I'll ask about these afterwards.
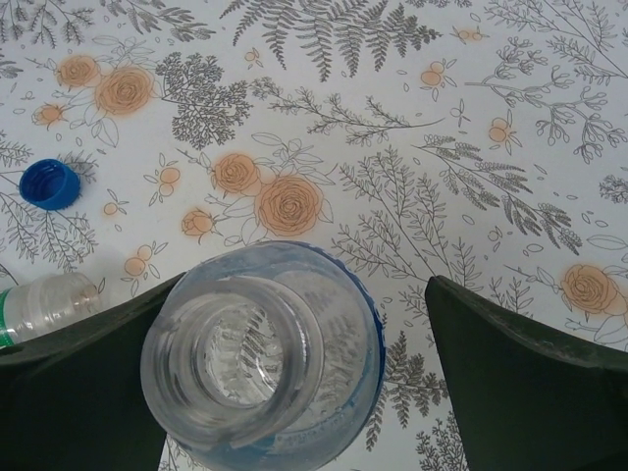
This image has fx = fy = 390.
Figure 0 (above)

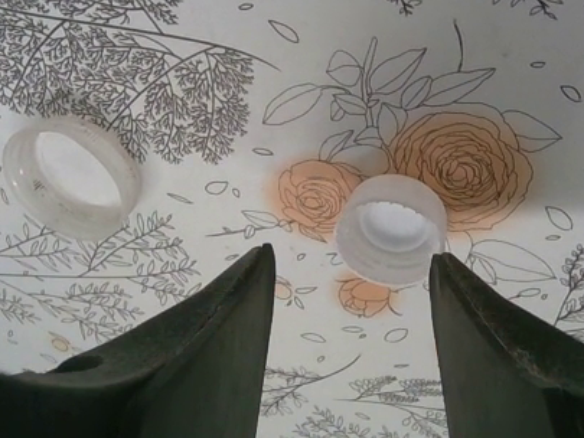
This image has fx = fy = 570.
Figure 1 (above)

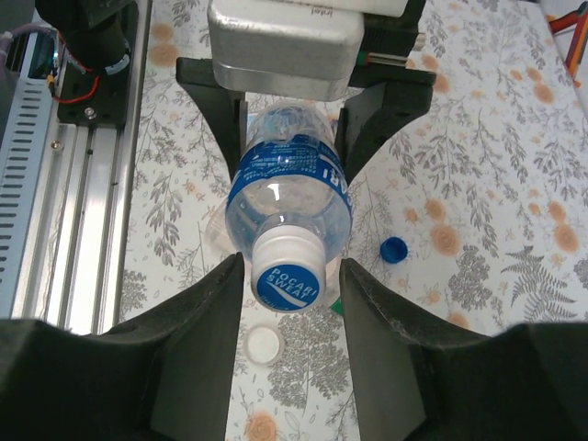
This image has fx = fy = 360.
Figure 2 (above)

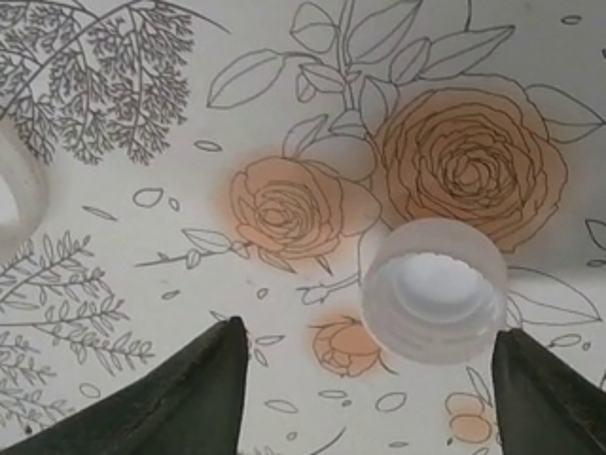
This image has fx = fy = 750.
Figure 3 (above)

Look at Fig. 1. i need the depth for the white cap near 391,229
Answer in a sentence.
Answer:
The camera sees the white cap near 391,229 at a depth of 6.2 inches.
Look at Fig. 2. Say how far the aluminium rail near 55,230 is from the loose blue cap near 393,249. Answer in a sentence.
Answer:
The loose blue cap near 393,249 lies at a distance from the aluminium rail near 55,230 of about 14.6 inches.
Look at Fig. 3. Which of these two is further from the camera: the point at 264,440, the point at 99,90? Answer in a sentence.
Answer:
In terms of distance to the camera, between the point at 264,440 and the point at 99,90 the larger belongs to the point at 264,440.
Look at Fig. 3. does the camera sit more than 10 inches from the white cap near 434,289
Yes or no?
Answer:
No.
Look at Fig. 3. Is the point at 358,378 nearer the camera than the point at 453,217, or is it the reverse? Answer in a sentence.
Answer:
For the point at 358,378 versus the point at 453,217, closer to the camera is the point at 453,217.
